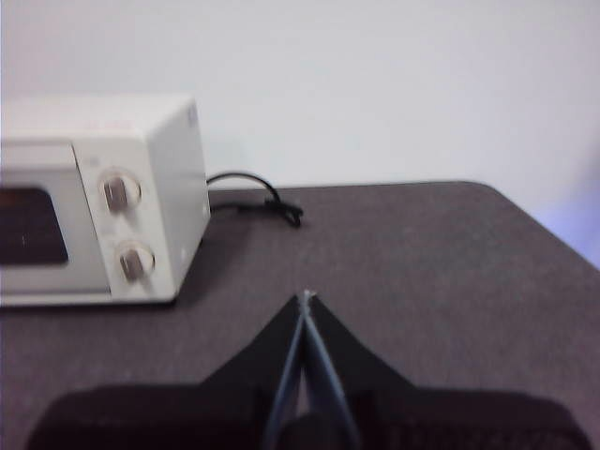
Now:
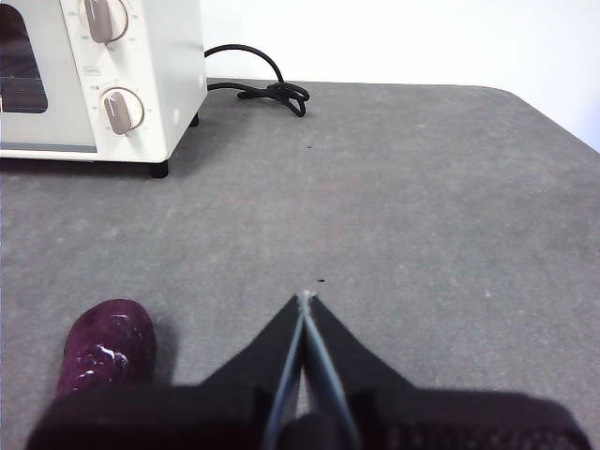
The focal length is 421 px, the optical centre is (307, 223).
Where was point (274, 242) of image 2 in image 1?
hidden
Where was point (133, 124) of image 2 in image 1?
[145, 272]
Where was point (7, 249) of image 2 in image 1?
[32, 404]
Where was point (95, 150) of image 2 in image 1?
[110, 294]
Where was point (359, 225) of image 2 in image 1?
hidden
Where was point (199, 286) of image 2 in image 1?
hidden
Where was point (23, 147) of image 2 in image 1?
[45, 295]
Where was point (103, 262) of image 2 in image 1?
hidden
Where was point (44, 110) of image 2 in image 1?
[65, 265]
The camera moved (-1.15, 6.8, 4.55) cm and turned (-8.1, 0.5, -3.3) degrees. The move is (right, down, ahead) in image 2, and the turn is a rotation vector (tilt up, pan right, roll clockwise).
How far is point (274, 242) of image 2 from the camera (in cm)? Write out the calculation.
Match in image 1: hidden, so can't triangulate
Estimated depth: about 36.0 cm
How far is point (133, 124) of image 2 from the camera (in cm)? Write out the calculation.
Match in image 1: (145, 272)
Lens distortion: small
Corrected for the turn = (145, 272) rotated by (8.1, -0.5, 3.3) degrees = (141, 203)
Parallax in y = 203 - 124 = 79 px
Pixels from centre = 203 - 223 = -20 px
Depth = (focal length * move down - pixels from centre * move ahead) / parallax = (421 * 6.8 - (-20) * 4.55) / 79 = (2862.8 - (-91)) / 79 = 2953.8 / 79 = 37.4 cm
